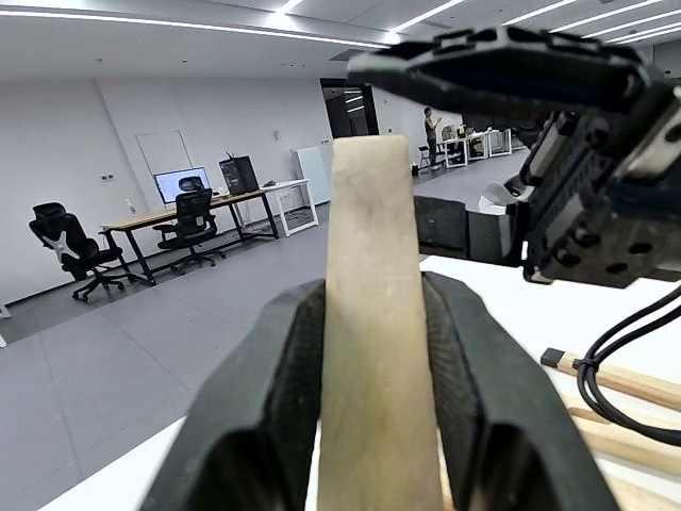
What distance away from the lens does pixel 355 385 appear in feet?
0.260

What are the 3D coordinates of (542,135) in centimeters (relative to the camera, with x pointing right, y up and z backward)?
(8.8, 6.4, -15.0)

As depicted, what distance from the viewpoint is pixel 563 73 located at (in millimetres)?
98

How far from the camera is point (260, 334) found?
0.067 m

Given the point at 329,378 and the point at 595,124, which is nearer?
the point at 329,378

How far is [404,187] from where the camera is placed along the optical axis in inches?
4.00

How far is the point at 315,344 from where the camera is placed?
0.259 feet

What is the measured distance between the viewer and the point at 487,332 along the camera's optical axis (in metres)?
0.066

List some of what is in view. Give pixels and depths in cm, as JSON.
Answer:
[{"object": "wooden bar", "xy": [367, 233], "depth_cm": 9.6}]

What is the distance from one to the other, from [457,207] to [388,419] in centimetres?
11.9

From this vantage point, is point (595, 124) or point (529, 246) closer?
point (595, 124)

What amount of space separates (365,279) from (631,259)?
0.115m

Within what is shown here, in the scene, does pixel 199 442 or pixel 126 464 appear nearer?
pixel 199 442

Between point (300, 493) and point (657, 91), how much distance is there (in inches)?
5.84

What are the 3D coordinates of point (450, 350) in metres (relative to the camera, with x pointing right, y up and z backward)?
(0.020, -0.016, -0.066)

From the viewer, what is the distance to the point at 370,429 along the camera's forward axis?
7.6cm

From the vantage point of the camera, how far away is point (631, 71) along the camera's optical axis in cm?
9.8
